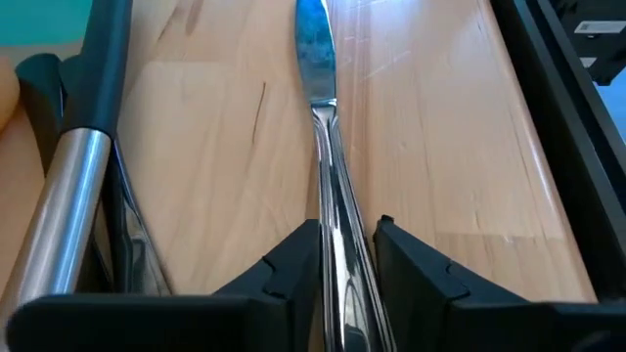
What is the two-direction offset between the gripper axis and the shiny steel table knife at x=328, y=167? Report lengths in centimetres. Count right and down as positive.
-0.6, -2.1
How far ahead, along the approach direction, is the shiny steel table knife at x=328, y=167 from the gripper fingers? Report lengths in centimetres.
1.1
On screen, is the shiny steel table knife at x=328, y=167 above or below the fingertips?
above
